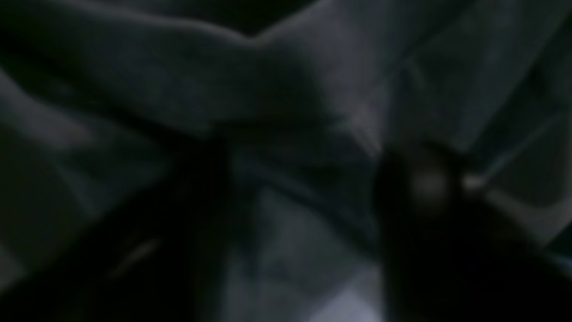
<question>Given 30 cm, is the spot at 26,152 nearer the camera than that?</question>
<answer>Yes</answer>
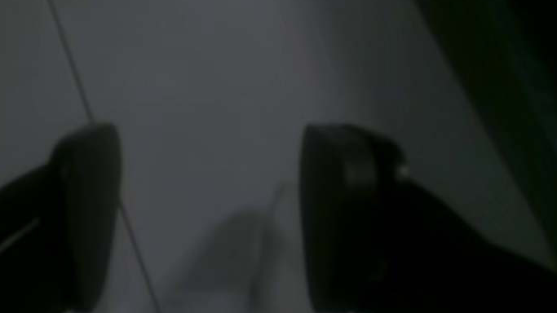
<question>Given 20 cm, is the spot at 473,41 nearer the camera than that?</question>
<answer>Yes</answer>
